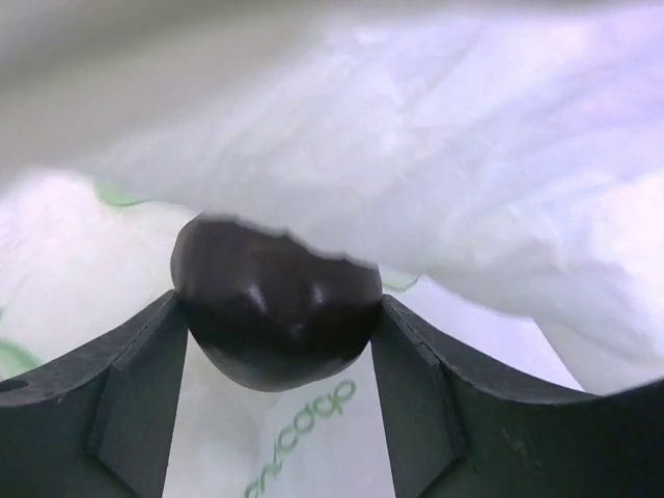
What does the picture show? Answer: A black gripper holds a shiny, dark, rounded object among thin white material with green printing.
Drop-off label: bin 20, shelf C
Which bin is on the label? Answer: The label says bin 20.
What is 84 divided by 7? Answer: 84 divided by 7 is 12.
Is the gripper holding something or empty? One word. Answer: Holding
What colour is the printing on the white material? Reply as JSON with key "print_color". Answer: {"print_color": "green"}
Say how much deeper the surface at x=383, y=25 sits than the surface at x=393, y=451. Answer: 125 millimeters
